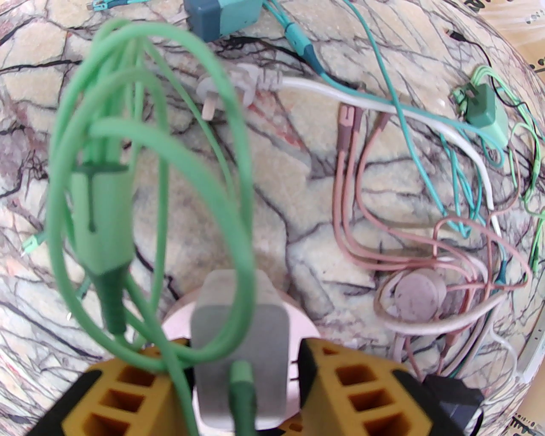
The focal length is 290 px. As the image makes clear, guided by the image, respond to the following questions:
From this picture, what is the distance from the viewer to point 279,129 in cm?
16.9

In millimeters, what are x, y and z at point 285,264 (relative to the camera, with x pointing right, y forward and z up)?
(22, 169, -33)

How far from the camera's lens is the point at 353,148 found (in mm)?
169

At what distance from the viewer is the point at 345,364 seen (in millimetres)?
68

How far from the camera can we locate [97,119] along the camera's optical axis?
50 millimetres

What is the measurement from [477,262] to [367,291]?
0.123 m

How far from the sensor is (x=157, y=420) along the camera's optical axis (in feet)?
0.155

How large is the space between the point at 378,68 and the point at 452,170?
97 mm

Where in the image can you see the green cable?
(204,127)

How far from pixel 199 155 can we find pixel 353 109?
10.2 cm

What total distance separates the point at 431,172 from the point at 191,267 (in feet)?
0.597

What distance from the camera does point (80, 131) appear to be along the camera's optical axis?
0.048 m

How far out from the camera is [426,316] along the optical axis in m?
0.143

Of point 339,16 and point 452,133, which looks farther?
point 339,16

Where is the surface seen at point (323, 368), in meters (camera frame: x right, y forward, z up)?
(0.020, 0.066, -0.043)

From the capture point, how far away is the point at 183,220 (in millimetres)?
164

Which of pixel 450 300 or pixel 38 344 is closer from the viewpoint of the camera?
pixel 38 344

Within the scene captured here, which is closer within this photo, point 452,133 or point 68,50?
point 452,133
